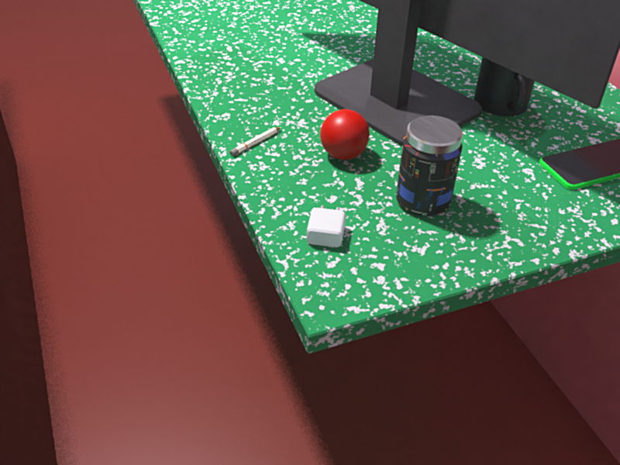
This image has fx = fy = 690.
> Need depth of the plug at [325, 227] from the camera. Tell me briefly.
Maybe 80 cm.
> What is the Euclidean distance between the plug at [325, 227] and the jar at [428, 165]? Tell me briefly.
Around 14 cm.
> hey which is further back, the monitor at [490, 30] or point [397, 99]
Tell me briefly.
Point [397, 99] sits farther back.
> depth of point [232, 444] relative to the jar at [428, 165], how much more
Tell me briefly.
About 57 cm.
